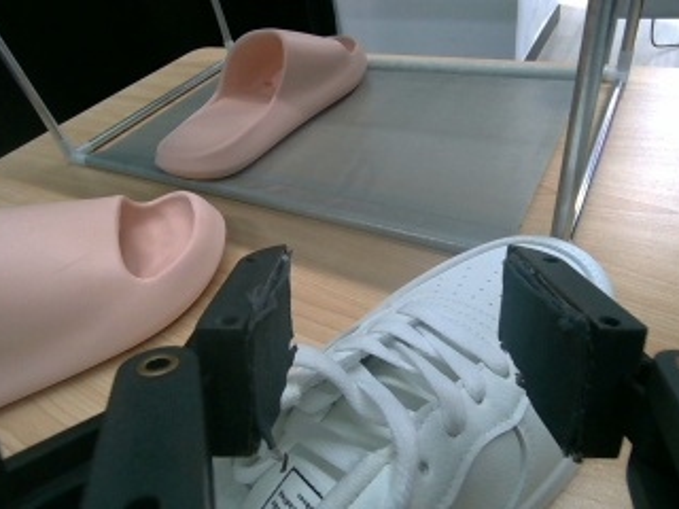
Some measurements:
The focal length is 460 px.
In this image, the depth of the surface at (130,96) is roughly 23.7 inches.
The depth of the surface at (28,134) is 39.3 inches.
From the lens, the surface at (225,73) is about 17.7 inches away.
